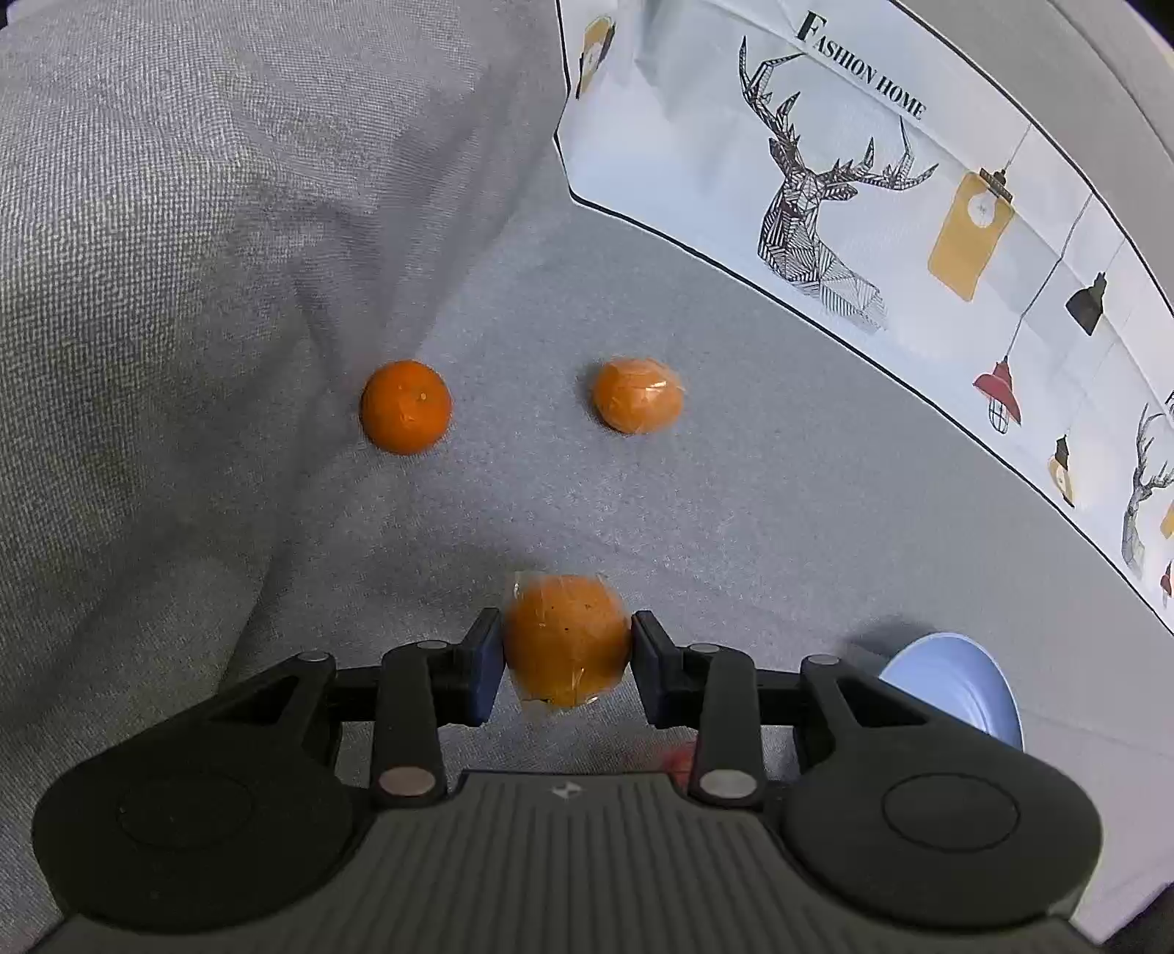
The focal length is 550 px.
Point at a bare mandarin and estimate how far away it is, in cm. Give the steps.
Pixel: (406, 404)
Endpoints: (406, 360), (406, 455)
Apparent size = 455 - 360 = 95 px
Actual size ≈ 3.8 cm
Depth = focal length * actual size / apparent size = 550 * 3.8 / 95 = 22.0 cm
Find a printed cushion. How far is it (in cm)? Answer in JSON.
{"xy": [844, 183], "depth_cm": 34.5}
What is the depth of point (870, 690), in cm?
7.8
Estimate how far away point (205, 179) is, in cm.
8.0
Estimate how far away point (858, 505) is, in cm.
28.9
